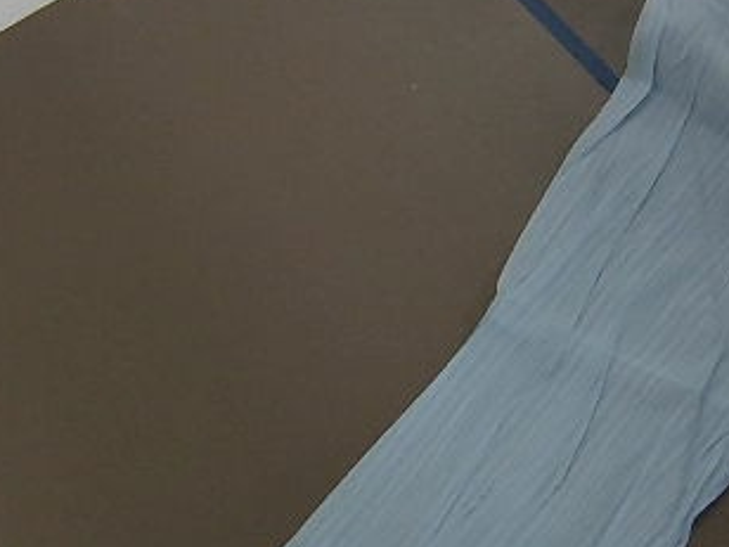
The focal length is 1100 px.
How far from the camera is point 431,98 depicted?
597 millimetres

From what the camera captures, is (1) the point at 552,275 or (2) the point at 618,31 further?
(2) the point at 618,31

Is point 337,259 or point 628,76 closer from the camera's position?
point 337,259

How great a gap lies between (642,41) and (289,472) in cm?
29.2

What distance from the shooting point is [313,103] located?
1.966ft

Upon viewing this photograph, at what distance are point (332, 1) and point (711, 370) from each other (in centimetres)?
28.9

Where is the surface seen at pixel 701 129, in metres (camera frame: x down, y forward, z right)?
(-0.074, 0.579, 0.172)

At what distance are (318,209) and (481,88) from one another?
112 millimetres

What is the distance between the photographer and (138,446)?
1.693 ft

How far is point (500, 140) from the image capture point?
584 millimetres

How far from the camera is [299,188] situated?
22.67 inches

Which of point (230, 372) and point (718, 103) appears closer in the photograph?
point (230, 372)

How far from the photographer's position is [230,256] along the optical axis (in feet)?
1.83

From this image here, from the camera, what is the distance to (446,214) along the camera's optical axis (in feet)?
1.85

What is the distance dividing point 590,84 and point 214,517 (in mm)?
300

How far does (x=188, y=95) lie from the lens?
1.984 ft

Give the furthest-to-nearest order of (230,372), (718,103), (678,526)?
(718,103), (230,372), (678,526)

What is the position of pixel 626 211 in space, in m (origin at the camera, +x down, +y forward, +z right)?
(-0.030, 0.560, 0.130)

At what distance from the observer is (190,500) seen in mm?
504

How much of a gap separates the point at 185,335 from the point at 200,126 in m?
0.12

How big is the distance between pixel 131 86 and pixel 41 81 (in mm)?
52

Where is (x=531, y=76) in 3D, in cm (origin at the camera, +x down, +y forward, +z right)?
(-10.5, 60.1, 8.9)

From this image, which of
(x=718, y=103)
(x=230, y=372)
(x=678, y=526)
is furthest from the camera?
(x=718, y=103)
